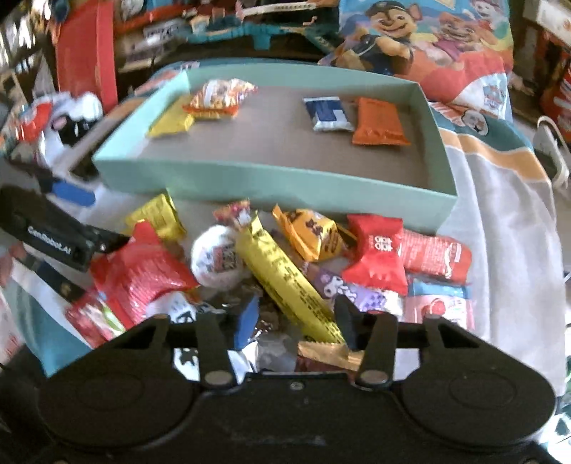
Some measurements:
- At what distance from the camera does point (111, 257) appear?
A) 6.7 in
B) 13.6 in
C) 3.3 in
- A
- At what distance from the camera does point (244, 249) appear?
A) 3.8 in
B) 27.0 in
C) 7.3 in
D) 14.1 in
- C
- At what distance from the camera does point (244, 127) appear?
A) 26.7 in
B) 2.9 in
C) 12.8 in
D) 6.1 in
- C
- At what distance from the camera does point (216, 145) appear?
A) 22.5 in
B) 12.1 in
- B
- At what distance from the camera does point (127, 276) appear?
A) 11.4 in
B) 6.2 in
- B
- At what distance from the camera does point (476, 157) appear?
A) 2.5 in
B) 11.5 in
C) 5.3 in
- B
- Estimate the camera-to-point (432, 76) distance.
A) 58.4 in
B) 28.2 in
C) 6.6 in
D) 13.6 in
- D
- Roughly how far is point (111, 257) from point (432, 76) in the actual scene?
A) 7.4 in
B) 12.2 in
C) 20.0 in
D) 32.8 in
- C
